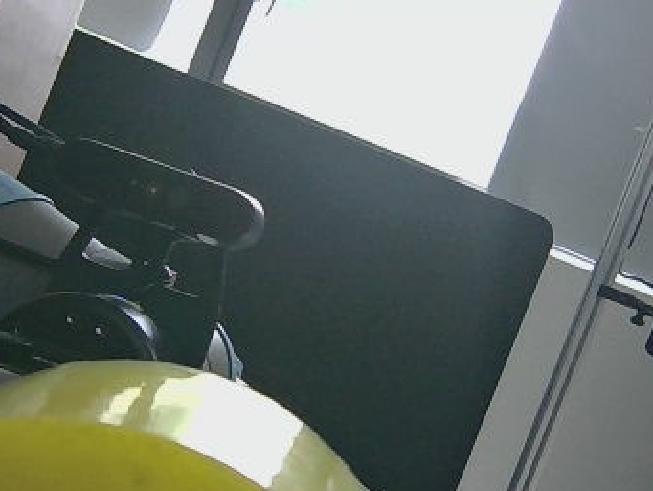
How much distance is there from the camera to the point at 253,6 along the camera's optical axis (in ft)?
9.280

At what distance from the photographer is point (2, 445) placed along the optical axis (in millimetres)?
108

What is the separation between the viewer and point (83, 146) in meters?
0.379

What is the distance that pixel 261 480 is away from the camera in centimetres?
10.6

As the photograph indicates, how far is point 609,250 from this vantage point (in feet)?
4.602

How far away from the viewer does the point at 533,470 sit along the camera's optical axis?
1.414 metres

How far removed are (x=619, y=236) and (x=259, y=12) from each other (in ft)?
5.706

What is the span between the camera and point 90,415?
111mm

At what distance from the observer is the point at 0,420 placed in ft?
0.360

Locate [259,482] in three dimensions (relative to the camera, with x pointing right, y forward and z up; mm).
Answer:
(-8, 106, -28)

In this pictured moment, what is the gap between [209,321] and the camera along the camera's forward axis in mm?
371

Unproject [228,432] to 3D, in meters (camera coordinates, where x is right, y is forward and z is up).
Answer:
(-0.012, 0.113, -0.023)

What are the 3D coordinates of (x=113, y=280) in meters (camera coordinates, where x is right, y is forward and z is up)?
(-0.087, 0.363, -0.014)
